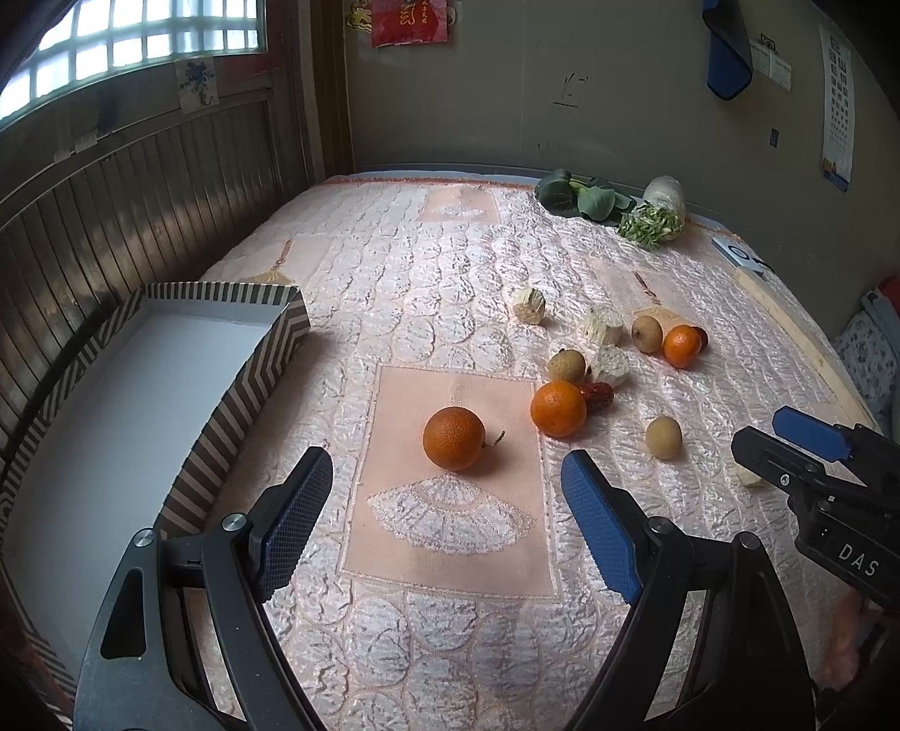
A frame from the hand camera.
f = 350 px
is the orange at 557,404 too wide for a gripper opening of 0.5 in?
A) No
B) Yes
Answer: B
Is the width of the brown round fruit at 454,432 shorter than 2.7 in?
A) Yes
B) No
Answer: A
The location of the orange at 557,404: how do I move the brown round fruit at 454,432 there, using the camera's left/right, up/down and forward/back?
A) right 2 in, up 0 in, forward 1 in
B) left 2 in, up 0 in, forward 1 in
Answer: A
